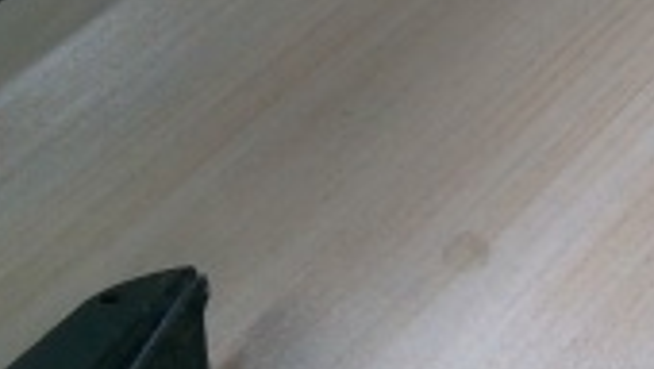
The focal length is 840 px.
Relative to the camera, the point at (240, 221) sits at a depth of 12 cm.
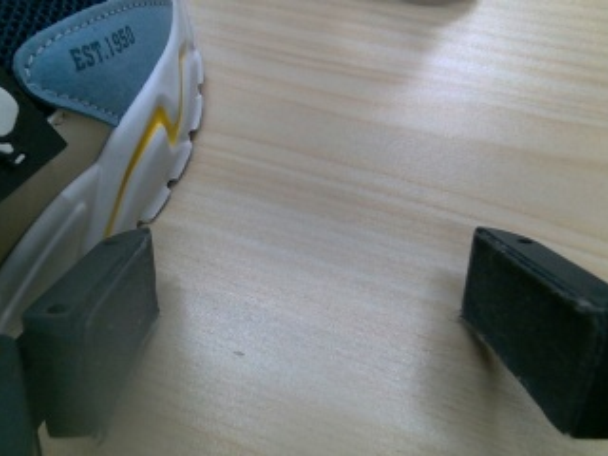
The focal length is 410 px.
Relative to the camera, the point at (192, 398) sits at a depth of 9 cm.
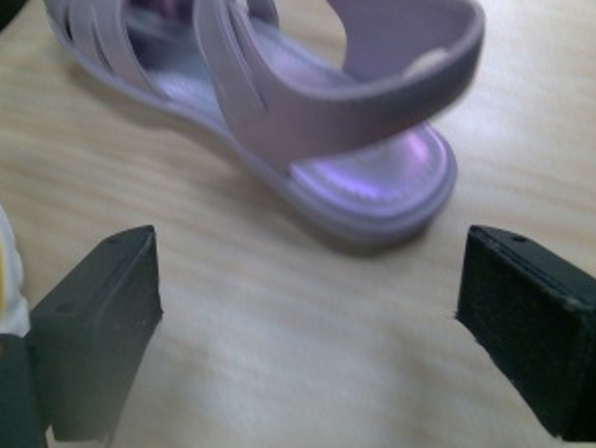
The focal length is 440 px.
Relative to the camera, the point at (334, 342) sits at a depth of 12 cm.
